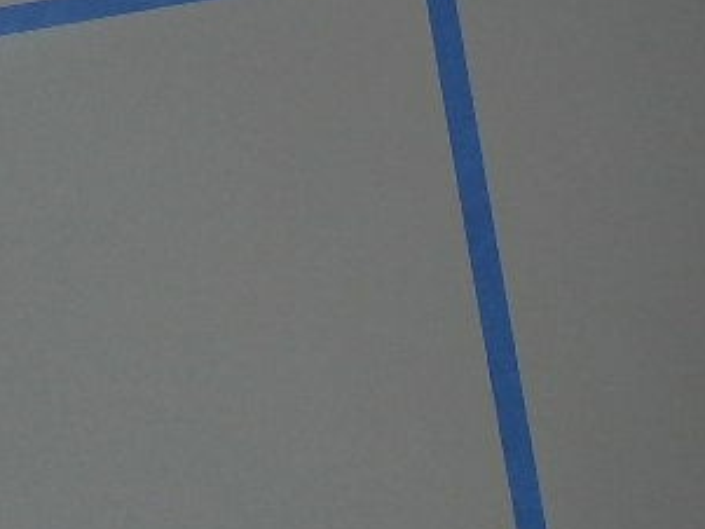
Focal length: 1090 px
The camera sees point (678, 260) at a depth of 14.3 inches.
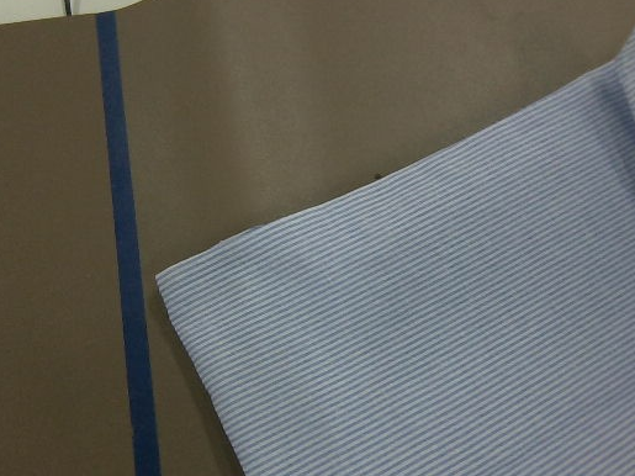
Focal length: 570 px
The camera sees point (282, 270) at a depth of 10.2 inches.
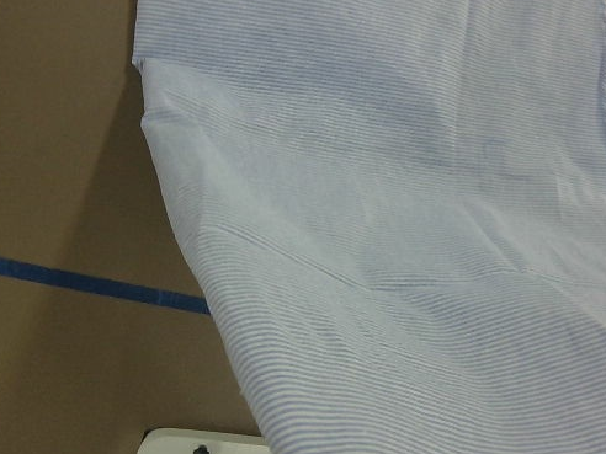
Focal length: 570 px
The camera sees point (41, 276) at a depth of 13.0 inches.
